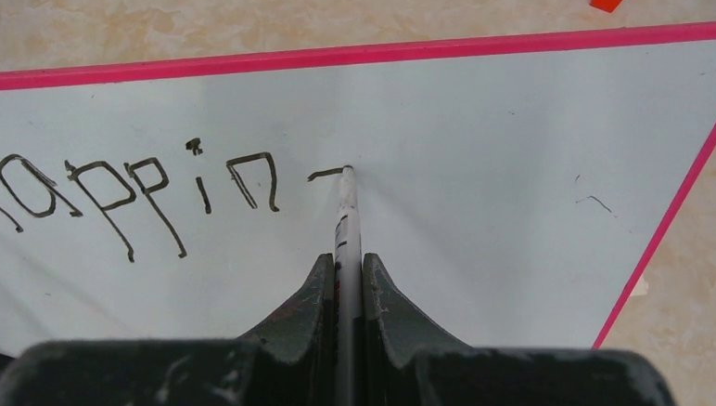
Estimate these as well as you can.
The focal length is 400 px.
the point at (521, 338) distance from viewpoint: 27.1 centimeters
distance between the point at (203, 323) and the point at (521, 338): 21.0 centimeters
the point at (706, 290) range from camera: 36.6 centimeters
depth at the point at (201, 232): 20.5 centimeters
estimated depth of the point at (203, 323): 25.1 centimeters
